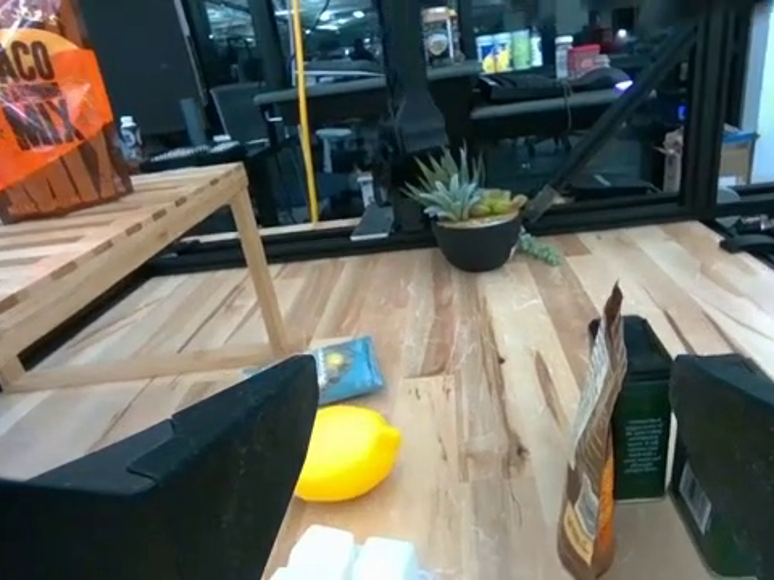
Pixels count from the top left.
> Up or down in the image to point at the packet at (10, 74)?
up
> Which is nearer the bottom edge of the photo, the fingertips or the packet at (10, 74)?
the fingertips
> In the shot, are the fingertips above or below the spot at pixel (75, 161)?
below
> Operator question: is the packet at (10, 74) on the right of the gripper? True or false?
false
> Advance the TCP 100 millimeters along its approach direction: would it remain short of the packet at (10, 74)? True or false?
true
